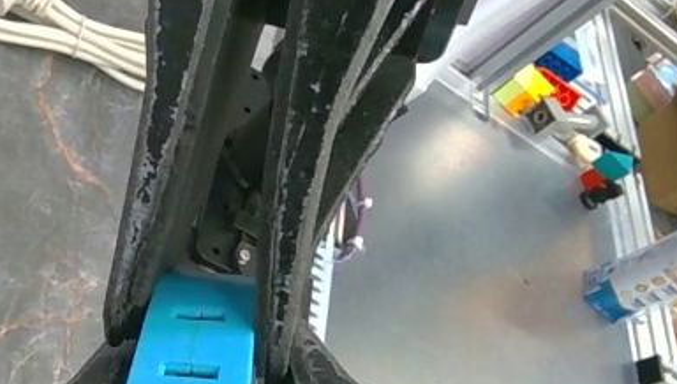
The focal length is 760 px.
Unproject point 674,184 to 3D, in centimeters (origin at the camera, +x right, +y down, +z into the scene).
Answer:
(120.6, -2.2, 299.8)

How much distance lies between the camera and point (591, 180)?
36.00 inches

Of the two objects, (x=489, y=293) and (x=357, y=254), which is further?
(x=489, y=293)

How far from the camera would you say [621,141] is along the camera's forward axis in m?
1.06

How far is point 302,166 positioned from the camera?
4.22 inches

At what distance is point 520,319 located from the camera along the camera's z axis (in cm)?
71.9

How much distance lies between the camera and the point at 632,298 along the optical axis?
78.4cm

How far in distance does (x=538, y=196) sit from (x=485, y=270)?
0.16 meters

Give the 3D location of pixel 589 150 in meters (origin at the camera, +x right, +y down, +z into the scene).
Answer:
(0.294, -0.048, 0.969)

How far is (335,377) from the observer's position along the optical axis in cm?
11.0

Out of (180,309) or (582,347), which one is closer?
(180,309)

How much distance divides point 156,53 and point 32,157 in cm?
39.7

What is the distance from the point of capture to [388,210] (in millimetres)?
672

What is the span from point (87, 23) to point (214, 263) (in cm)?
45.5

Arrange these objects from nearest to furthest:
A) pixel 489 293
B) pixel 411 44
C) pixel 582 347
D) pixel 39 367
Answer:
pixel 411 44, pixel 39 367, pixel 489 293, pixel 582 347

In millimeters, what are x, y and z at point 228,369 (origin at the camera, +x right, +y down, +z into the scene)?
(-15, 24, 100)

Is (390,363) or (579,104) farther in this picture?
(579,104)

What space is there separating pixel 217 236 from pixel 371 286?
498 millimetres

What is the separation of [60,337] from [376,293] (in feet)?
0.88

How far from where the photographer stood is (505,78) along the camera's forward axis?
2.851 ft

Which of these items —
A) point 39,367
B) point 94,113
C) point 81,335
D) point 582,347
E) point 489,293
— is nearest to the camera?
point 39,367

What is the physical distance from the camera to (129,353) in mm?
113

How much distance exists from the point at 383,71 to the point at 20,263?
339 millimetres
